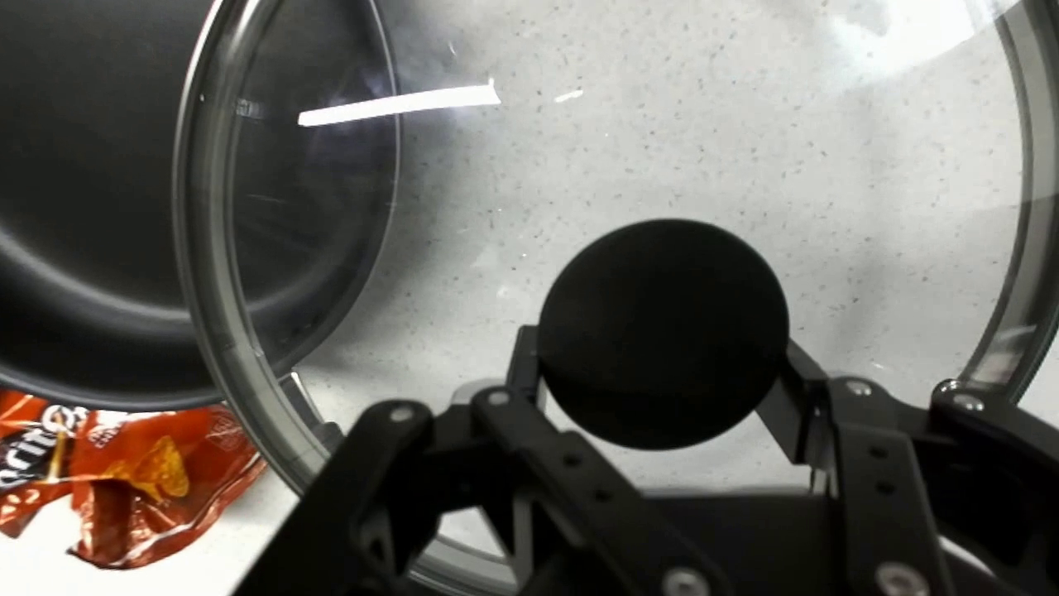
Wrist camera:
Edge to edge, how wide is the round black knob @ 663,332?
5.8 centimetres.
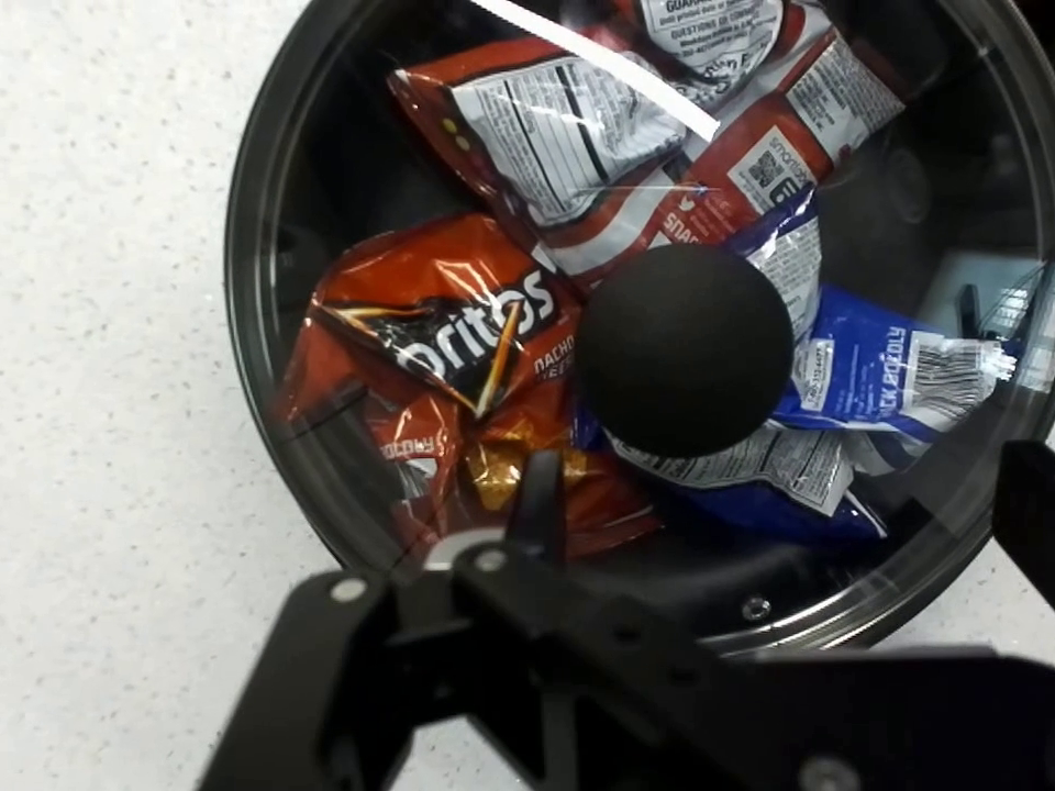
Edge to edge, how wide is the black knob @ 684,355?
5.7 centimetres.
